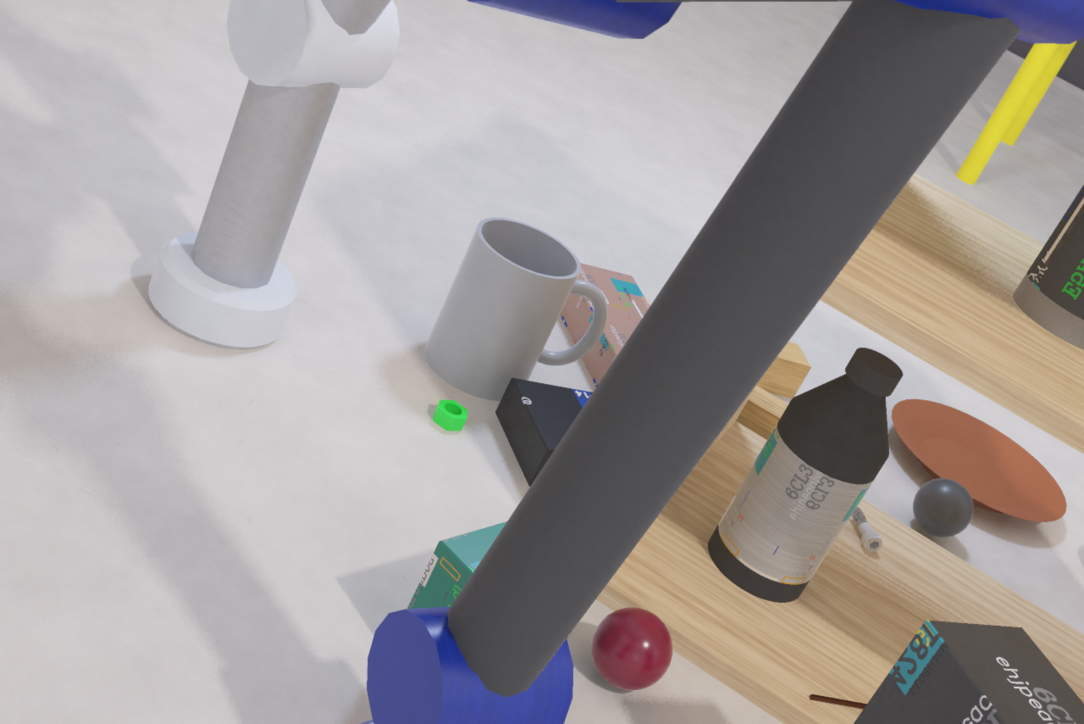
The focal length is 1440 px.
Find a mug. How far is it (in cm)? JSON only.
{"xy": [508, 309], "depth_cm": 92.1}
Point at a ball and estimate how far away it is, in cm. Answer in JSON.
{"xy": [942, 508], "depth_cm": 102.6}
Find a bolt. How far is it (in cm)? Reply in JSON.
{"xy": [866, 531], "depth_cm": 96.8}
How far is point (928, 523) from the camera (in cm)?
103.3
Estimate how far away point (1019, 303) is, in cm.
79.1
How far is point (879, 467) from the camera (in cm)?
82.9
